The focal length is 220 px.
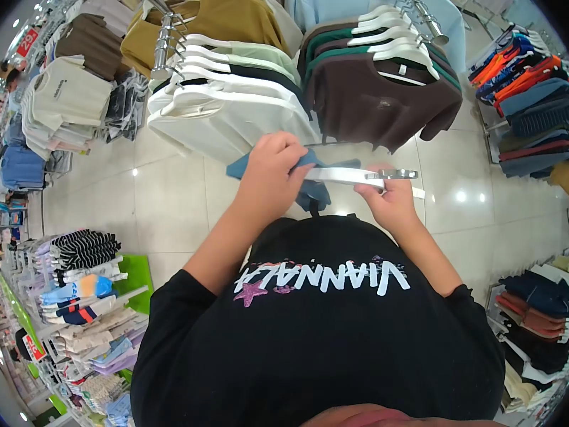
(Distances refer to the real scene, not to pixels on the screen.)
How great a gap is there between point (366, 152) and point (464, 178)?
852 millimetres

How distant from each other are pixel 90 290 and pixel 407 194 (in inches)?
64.90

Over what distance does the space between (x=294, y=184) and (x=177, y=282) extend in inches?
9.75

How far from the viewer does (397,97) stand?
0.56 m

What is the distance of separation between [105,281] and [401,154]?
7.517 feet

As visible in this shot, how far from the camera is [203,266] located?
311 mm

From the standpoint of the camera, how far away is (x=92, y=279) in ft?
3.17

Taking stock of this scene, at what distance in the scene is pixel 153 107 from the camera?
533 millimetres

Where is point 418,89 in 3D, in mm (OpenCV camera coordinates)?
(393, -361, 473)

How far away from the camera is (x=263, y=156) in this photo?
0.967 feet

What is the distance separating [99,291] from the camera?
3.252 ft

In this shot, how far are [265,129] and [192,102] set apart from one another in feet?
0.81

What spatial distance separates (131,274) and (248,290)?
2335 mm

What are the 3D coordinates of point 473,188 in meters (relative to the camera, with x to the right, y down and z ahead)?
(1.459, -0.203, 1.214)

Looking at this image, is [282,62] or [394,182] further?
[282,62]

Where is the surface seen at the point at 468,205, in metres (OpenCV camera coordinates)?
(1.379, -0.071, 1.206)

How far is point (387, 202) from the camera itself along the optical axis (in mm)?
305

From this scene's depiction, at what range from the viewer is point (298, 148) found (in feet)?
0.97

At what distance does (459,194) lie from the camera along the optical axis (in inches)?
48.75
